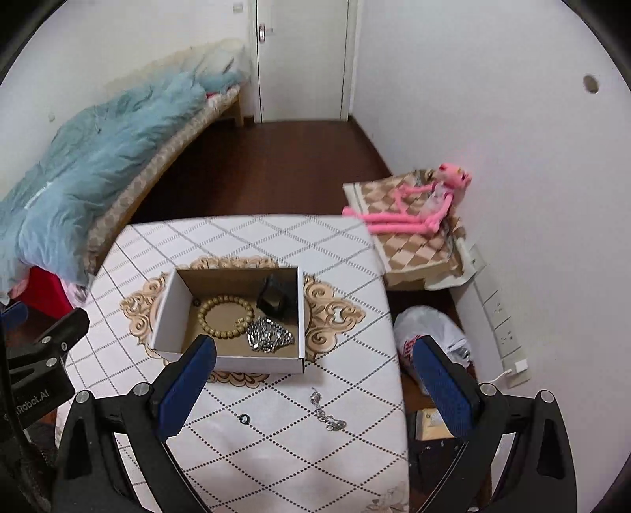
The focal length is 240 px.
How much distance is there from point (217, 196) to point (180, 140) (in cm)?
43.2

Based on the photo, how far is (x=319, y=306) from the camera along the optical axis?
0.351 meters

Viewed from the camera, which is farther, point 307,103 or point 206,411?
point 307,103

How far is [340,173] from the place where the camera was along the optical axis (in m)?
1.439

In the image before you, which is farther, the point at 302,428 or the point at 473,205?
the point at 473,205

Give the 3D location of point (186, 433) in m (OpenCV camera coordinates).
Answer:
(-0.161, 0.209, 0.225)

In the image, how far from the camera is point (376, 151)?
1518mm

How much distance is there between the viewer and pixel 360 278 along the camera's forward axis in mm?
384

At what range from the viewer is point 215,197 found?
1.258 meters

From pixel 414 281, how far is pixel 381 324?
47.1 centimetres

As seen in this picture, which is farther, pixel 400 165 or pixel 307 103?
pixel 307 103

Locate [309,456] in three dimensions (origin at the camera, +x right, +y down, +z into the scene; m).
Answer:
(-0.005, 0.219, 0.222)

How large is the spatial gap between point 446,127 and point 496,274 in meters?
0.558

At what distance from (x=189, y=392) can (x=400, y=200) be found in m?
0.912

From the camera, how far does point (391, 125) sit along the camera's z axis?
1204mm

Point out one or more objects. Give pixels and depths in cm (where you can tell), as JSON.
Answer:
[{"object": "white plastic bag", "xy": [430, 328], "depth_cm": 65.2}, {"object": "box", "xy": [260, 363], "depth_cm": 24.7}, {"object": "loose silver chain", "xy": [335, 425]}, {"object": "pink plush toy", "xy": [418, 205]}, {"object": "small dark ring", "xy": [245, 419]}, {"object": "wooden bead bracelet", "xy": [225, 318]}]

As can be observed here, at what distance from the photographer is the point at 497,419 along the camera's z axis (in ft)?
0.154

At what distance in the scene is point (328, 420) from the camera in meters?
0.252
